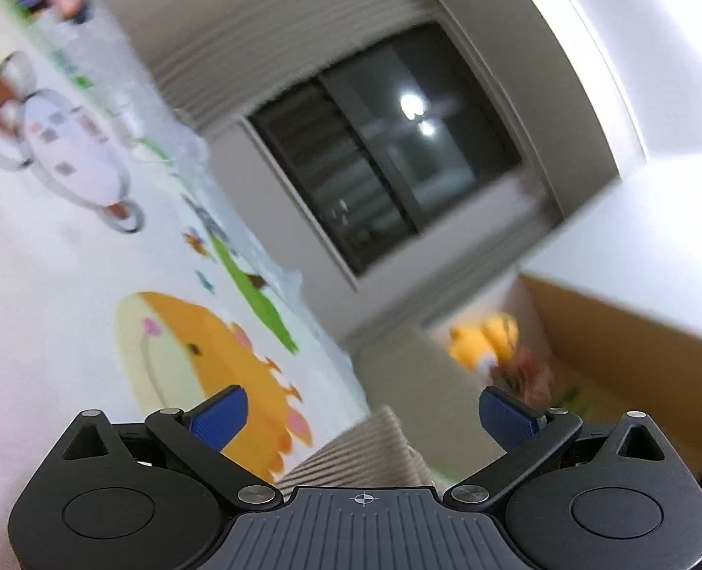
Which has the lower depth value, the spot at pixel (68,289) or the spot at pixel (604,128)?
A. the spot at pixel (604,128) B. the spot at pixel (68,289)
B

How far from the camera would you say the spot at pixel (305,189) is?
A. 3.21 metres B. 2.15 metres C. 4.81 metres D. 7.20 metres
B

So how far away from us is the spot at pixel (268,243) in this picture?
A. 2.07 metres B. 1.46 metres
A

